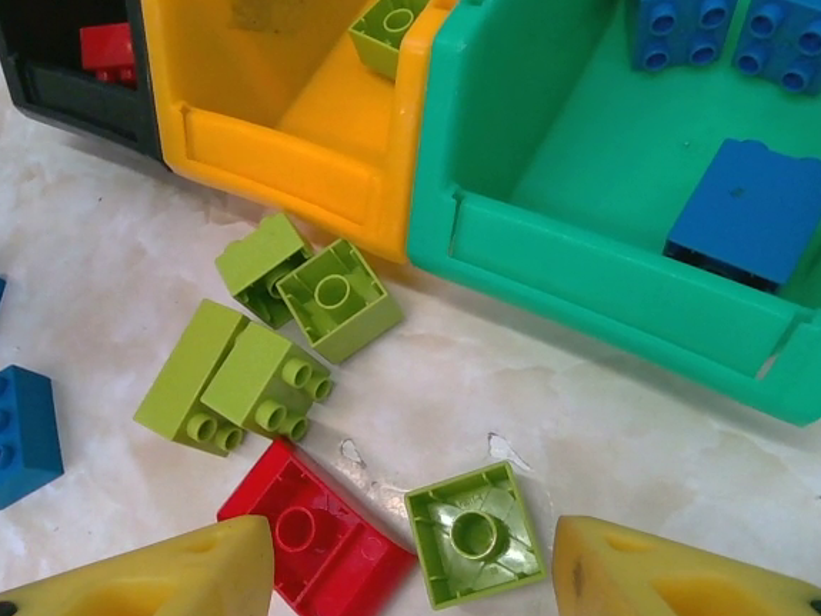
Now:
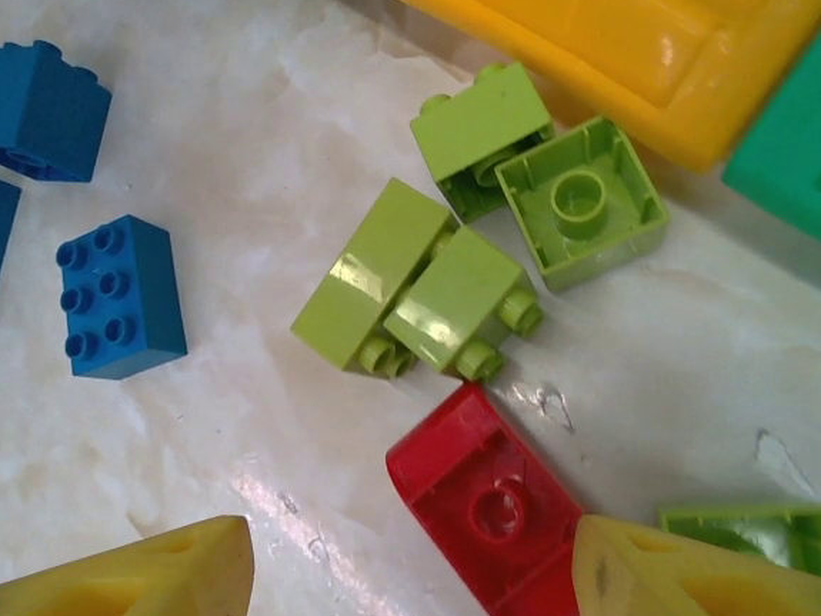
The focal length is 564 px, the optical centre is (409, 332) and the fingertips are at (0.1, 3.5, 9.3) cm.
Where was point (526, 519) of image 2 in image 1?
[317, 528]
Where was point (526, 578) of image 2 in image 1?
[318, 572]
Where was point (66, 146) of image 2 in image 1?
out of view
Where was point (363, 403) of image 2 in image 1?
[207, 481]
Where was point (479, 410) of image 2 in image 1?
[279, 453]
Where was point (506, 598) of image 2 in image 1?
[304, 592]
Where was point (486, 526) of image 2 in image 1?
[288, 539]
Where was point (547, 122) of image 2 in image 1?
[301, 246]
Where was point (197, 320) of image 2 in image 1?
[72, 444]
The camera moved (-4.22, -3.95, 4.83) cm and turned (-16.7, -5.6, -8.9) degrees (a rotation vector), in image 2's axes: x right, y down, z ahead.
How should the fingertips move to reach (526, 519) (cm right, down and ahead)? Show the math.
Match in image 1: (317, 528)
Lens distortion: small
Corrected for the turn = (317, 528) rotated by (16.7, 5.6, 8.9) degrees = (361, 344)
Shift in y = 344 - 519 = -175 px
Pixels from centre = 344 - 332 = 12 px
Depth = (focal length * move down - pixels from centre * move ahead) / shift = (564 * (-3.95) - 12 * 4.83) / (-175) = (-2227.8 - 57.96) / (-175) = -2285.76 / (-175) = 13.1 cm
Right of the camera = (x - centre x) * depth / focal length = (526 - 409) * 13.1 / 564 = 2.7 cm
Down from the camera = (y - centre y) * depth / focal length = (519 - 332) * 13.1 / 564 = 4.3 cm
Offset = (right, down, depth) - fingertips = (2.7, 4.3, 13.1) - (0.1, 3.5, 9.3) = (2.6, 0.8, 3.8) cm
Is that point where the fingertips would close? no
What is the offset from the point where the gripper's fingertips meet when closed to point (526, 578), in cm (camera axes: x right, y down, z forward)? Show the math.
Match in image 1: (318, 572)
Lens distortion: small
Corrected for the turn = (318, 572) rotated by (16.7, 5.6, 8.9) degrees = (358, 382)
Shift in y = 382 - 578 = -196 px
Pixels from centre = 382 - 332 = 50 px
Depth = (focal length * move down - pixels from centre * move ahead) / shift = (564 * (-3.95) - 50 * 4.83) / (-196) = (-2227.8 - 241.5) / (-196) = -2469.3 / (-196) = 12.6 cm
Right of the camera = (x - centre x) * depth / focal length = (526 - 409) * 12.6 / 564 = 2.6 cm
Down from the camera = (y - centre y) * depth / focal length = (578 - 332) * 12.6 / 564 = 5.5 cm
Offset = (right, down, depth) - fingertips = (2.6, 5.5, 12.6) - (0.1, 3.5, 9.3) = (2.5, 2.0, 3.3) cm
Is that point where the fingertips would close? no
